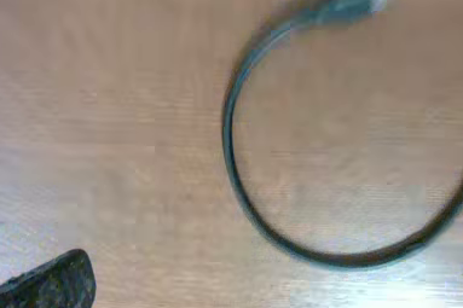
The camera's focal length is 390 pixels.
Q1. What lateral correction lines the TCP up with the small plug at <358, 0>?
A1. 4.1cm to the right

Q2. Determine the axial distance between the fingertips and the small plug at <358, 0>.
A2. 16.7cm

